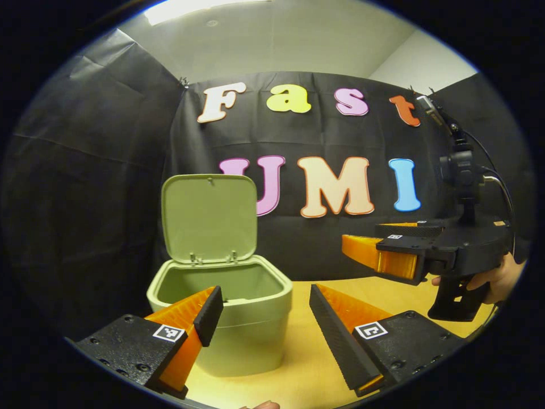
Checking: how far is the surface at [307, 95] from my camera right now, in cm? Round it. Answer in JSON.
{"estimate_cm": 76}
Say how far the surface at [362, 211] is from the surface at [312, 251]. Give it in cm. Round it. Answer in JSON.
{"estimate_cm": 29}
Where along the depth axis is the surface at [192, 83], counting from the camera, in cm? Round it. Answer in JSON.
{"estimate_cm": 86}
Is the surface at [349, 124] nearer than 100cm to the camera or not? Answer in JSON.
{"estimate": true}
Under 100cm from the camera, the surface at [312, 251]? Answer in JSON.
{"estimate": true}
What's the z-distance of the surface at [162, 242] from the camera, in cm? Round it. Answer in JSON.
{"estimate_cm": 77}
